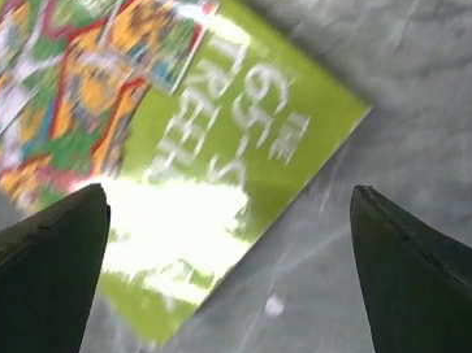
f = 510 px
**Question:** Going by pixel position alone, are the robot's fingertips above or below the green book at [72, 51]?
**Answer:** below

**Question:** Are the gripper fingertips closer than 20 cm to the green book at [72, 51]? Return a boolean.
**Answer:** true

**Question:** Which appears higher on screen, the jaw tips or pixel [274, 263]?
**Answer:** the jaw tips

